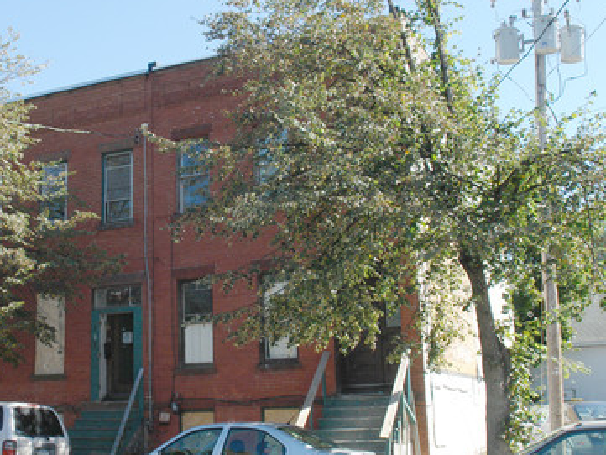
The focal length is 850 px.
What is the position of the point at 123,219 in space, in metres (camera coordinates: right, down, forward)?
(-4.13, -0.19, 19.35)

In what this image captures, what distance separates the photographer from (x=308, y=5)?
42.9ft

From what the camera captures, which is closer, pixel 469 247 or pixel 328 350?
pixel 469 247

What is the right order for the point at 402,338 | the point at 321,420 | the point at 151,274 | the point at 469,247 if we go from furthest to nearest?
the point at 151,274
the point at 321,420
the point at 402,338
the point at 469,247

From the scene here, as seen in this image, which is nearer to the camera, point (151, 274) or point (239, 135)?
point (239, 135)

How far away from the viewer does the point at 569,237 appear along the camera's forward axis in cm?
1153

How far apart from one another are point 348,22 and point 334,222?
299 centimetres

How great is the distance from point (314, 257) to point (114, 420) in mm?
7466

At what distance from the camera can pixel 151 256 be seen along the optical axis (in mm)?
18651

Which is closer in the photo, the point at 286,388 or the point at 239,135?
the point at 239,135

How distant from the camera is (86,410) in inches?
723

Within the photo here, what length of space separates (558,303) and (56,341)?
35.4ft

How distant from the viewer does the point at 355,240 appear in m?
11.3

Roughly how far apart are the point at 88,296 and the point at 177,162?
3.68 metres

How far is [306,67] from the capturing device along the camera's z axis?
12813mm

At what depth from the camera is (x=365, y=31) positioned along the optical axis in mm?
12679

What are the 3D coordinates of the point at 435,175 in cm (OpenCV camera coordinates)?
(175, -69, 1158)

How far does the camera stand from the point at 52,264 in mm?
17241

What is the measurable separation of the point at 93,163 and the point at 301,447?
436 inches

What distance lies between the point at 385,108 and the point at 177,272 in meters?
8.05

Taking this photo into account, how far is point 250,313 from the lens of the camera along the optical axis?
43.5 ft

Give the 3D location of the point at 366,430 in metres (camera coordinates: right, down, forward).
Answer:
(1.10, 3.56, 15.15)

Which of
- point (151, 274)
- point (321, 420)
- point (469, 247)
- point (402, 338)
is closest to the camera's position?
point (469, 247)
